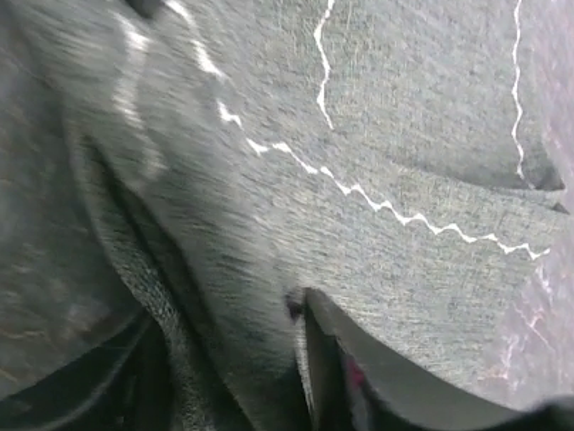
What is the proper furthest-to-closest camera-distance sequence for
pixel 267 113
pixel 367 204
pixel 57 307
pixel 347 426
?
pixel 367 204
pixel 267 113
pixel 57 307
pixel 347 426

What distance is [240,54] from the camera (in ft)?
0.577

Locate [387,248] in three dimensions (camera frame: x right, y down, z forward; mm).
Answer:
(39, 13, 221)

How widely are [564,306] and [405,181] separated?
20.5cm

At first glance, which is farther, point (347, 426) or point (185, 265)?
point (185, 265)

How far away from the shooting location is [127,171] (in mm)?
122

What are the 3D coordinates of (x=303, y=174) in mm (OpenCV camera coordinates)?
(5, -14, 188)

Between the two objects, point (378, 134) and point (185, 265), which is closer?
point (185, 265)

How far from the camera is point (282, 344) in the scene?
0.148 metres

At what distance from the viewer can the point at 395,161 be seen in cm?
23.6

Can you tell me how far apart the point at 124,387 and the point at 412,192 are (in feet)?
0.562

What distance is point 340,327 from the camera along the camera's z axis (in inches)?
4.43

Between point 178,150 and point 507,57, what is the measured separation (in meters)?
0.257

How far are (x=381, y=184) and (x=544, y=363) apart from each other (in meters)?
0.196

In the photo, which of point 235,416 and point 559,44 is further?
point 559,44

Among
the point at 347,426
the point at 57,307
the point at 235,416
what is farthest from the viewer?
the point at 235,416

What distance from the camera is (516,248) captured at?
279mm

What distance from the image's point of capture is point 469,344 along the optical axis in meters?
0.270

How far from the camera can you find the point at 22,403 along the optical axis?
0.244 ft

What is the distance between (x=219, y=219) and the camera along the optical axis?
0.135 meters

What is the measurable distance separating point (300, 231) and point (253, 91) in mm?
48

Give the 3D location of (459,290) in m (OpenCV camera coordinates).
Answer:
(0.078, 0.035, 0.259)

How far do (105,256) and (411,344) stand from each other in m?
0.143
